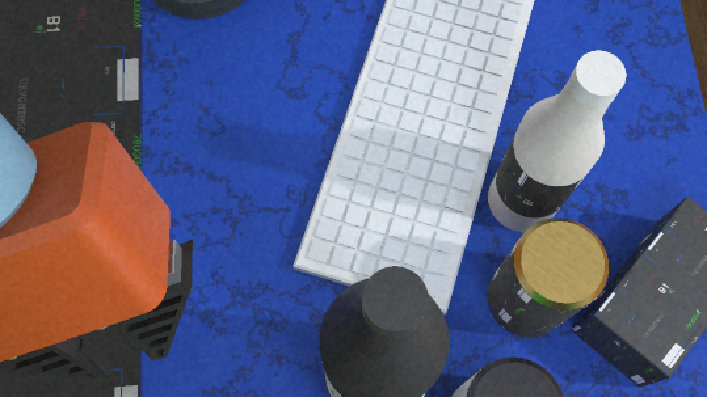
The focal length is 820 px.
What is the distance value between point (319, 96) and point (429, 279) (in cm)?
19.5

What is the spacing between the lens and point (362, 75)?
72.6cm

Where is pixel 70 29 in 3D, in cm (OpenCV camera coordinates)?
(-55.7, -33.3, 164.4)

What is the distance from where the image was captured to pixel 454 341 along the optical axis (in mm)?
664

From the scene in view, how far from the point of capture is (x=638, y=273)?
0.615 meters

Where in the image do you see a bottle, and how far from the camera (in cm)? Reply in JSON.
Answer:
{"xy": [556, 144], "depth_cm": 54.4}

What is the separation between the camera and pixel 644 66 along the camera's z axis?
74.7 centimetres

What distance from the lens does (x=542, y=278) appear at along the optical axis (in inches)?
21.90

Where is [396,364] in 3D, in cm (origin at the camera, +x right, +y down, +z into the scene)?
(2.3, 8.8, 43.3)

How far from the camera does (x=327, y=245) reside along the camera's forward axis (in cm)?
67.2

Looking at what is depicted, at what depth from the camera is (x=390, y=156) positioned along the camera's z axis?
0.698m

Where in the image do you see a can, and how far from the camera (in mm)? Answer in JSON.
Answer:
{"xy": [547, 277], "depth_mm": 557}

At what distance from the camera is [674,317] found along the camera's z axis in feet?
1.982
